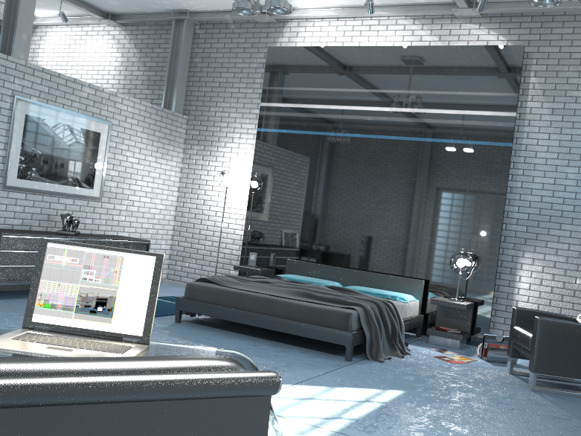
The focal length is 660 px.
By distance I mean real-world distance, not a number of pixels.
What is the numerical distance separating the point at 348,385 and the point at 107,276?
326 centimetres

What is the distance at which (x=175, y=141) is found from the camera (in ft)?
31.5

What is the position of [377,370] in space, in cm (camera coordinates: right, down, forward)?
(73, 128, 553)

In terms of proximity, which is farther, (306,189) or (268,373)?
(306,189)

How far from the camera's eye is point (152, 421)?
2.33 ft

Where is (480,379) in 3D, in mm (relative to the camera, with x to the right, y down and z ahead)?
(1653, 1403, 5728)

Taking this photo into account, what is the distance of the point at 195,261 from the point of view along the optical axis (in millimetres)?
9576

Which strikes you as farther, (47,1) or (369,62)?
(47,1)

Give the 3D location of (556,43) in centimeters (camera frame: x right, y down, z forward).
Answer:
(304, -200, 750)

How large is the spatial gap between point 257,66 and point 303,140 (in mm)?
1403

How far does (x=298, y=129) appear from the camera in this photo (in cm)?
877

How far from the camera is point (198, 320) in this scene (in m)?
6.94

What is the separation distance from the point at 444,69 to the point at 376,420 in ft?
16.7

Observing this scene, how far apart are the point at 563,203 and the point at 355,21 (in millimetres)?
3535

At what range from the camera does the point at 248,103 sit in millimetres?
9335

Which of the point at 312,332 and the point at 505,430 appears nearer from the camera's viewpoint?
the point at 505,430

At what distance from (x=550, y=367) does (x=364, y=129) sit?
12.9 ft

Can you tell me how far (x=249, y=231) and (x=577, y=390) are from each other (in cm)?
468

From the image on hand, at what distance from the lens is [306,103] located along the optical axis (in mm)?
8742

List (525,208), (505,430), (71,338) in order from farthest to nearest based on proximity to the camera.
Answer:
(525,208)
(505,430)
(71,338)

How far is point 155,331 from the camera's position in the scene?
19.8 ft

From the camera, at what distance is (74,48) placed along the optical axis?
35.9 feet

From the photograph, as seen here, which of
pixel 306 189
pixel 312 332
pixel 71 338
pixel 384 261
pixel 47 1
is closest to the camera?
pixel 71 338
